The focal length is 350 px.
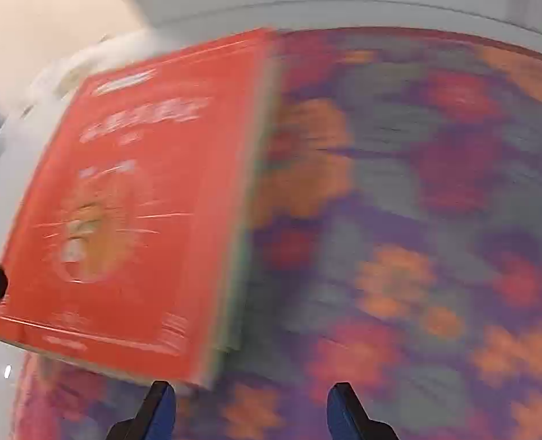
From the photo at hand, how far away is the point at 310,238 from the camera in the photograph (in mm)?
223

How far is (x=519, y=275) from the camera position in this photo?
182 mm

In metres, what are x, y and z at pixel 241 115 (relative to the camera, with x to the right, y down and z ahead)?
(-0.017, -0.064, 0.210)

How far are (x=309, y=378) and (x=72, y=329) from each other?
0.139 metres

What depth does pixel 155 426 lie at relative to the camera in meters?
0.081

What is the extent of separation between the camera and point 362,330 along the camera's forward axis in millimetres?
189

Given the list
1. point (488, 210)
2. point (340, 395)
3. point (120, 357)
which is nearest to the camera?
point (340, 395)

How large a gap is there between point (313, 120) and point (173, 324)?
18.8cm

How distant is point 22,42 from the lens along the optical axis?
938 mm

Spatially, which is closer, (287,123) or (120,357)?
(120,357)

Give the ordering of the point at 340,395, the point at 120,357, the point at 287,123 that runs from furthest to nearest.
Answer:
the point at 287,123, the point at 120,357, the point at 340,395

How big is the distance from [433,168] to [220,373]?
196 mm

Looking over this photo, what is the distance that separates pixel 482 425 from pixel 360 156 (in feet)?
0.624

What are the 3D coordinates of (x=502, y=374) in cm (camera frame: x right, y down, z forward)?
(13.6, 7.9, 15.8)

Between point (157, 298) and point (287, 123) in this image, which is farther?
point (287, 123)

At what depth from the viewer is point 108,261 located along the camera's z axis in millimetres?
188

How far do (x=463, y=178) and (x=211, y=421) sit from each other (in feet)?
0.748

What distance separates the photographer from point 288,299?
20.7cm

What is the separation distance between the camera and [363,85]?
282 millimetres

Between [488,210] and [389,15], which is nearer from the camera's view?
[488,210]

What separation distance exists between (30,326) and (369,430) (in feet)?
0.678

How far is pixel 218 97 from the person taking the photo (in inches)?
8.77

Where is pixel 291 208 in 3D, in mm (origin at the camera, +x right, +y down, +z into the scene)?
(14, -8, 237)
